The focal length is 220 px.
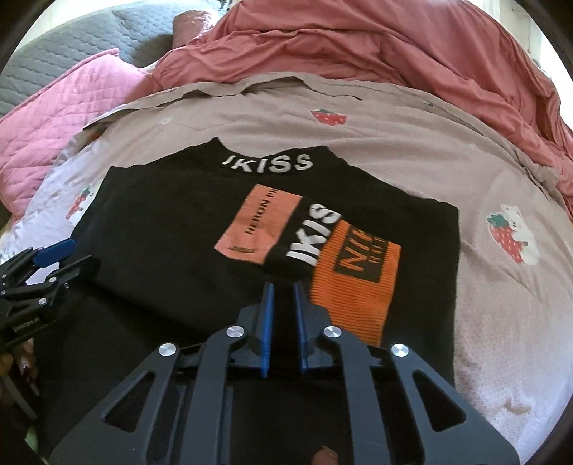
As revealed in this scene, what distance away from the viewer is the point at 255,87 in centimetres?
38.2

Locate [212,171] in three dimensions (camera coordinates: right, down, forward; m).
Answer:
(-0.075, -0.066, 0.212)

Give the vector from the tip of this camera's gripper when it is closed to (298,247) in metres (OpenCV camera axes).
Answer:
(0.008, -0.029, 0.012)

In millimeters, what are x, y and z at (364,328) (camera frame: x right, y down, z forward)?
(45, 52, 109)

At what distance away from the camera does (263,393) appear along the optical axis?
0.312ft

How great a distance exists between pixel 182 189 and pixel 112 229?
7.7 cm

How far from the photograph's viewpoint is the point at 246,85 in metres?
0.380

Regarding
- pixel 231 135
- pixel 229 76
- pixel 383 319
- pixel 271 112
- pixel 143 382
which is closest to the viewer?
pixel 143 382

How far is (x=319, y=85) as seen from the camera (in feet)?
1.176

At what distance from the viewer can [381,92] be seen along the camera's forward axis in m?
0.331

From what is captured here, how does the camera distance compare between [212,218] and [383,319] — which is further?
[212,218]

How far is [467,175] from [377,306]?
239 mm

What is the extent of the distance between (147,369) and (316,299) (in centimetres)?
9.4

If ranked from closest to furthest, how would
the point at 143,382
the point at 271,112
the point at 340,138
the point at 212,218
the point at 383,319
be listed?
the point at 143,382
the point at 383,319
the point at 212,218
the point at 340,138
the point at 271,112

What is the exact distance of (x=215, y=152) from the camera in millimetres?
231

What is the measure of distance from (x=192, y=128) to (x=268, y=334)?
34.3 cm

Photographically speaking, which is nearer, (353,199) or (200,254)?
(200,254)

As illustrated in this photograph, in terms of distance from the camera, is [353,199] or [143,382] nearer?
[143,382]

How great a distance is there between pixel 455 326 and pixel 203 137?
0.356 metres

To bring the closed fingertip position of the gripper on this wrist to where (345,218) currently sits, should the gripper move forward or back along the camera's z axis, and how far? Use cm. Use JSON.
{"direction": "forward", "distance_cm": 3.1}

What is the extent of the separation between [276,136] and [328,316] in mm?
239

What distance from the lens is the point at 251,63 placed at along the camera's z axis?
37.7 centimetres

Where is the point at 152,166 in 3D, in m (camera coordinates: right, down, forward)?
(-0.160, -0.083, 0.221)

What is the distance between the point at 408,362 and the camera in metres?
0.055

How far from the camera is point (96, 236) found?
0.471 feet

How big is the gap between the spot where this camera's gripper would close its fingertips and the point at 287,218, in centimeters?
5.8

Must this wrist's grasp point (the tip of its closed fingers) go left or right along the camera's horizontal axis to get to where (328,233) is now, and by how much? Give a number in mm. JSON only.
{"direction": "right", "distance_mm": 29}
